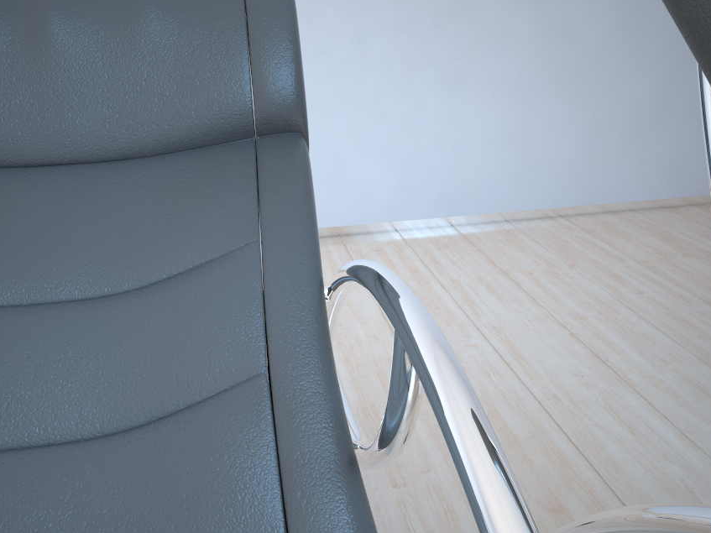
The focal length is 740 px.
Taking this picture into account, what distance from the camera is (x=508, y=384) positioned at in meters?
1.88

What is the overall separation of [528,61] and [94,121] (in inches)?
92.2

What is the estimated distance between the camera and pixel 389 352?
207 cm

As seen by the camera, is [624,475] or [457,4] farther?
[457,4]

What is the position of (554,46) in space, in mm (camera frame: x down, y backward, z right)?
(-905, -3076, 819)

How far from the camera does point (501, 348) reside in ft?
6.79

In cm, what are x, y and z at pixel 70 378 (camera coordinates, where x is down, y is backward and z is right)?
(13, -87, -33)

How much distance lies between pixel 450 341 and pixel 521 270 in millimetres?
661

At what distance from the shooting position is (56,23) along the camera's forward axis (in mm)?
1117

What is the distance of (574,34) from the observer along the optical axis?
3.08m

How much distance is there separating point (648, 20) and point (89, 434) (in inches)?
118

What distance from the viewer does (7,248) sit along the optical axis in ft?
3.23

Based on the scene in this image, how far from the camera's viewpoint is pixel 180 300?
3.02ft

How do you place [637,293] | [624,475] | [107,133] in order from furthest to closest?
[637,293]
[624,475]
[107,133]

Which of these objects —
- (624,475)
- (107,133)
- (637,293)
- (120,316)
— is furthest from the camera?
(637,293)

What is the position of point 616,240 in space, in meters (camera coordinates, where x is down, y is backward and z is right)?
(-0.10, -2.96, 1.04)

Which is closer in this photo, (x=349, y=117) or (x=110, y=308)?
(x=110, y=308)

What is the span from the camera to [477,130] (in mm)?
3133

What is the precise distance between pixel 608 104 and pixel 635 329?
1.39 metres

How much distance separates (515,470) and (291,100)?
2.92 ft

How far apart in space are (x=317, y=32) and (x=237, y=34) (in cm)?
184

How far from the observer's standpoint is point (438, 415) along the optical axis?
0.50 metres

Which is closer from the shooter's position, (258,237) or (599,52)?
(258,237)
